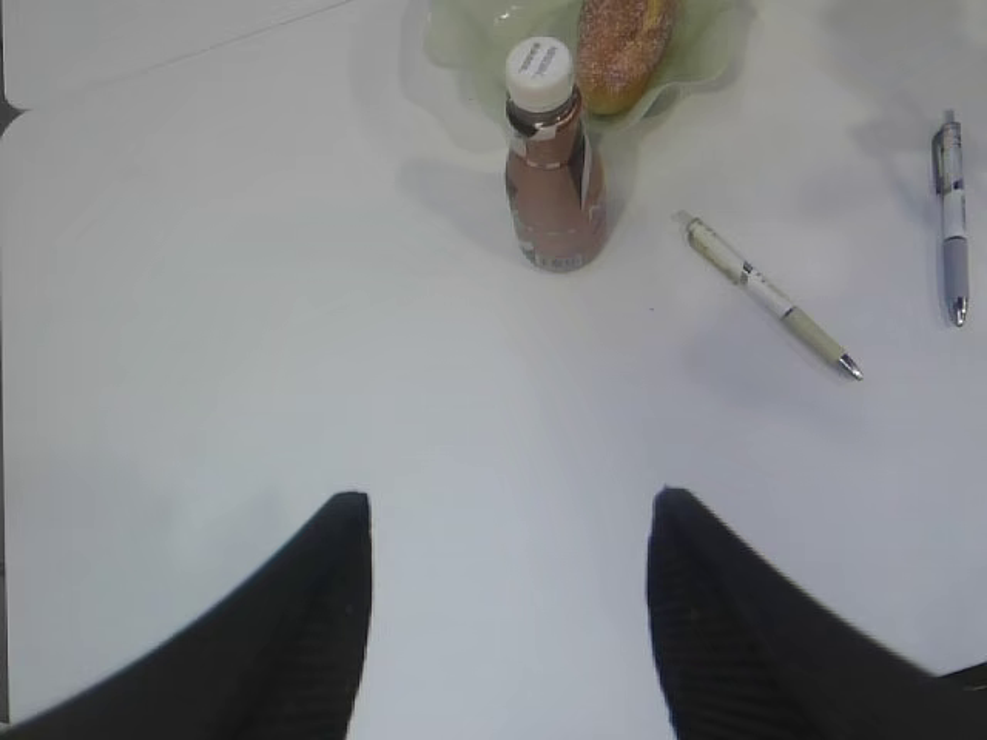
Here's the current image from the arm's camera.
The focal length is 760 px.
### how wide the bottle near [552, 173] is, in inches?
~1.8 in

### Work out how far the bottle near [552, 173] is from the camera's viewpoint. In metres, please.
~0.402 m

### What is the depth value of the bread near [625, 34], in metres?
~0.490 m

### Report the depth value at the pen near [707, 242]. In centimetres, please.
~47.8 cm

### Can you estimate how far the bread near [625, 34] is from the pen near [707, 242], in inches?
~5.7 in

